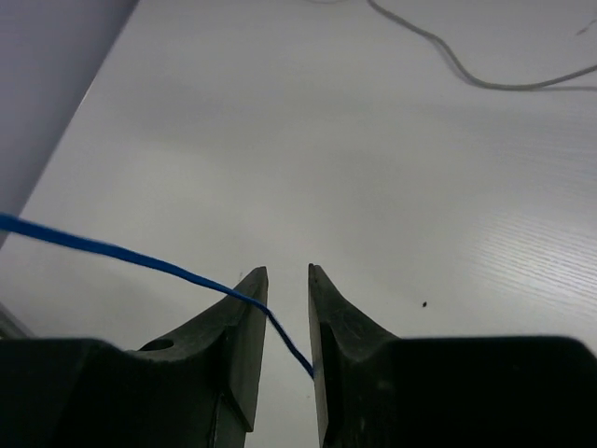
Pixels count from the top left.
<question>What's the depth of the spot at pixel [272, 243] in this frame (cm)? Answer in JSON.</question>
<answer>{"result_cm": 37.0}</answer>
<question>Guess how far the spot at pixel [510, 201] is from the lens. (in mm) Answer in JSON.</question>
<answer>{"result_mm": 294}</answer>
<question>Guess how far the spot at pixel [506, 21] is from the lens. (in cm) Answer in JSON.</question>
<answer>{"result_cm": 34.2}</answer>
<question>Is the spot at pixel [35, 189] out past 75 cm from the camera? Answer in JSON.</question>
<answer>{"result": false}</answer>
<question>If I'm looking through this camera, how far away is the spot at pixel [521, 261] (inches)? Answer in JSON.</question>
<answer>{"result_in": 10.9}</answer>
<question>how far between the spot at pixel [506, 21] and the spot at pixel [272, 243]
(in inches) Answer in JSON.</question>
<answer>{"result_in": 12.0}</answer>
